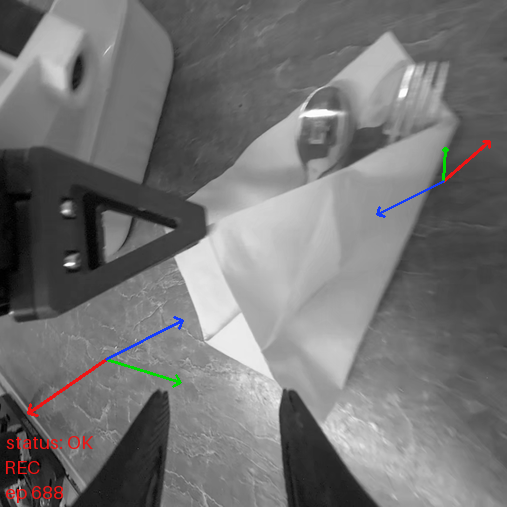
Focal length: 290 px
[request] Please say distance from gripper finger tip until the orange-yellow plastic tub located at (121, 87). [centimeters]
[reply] 22.9 centimetres
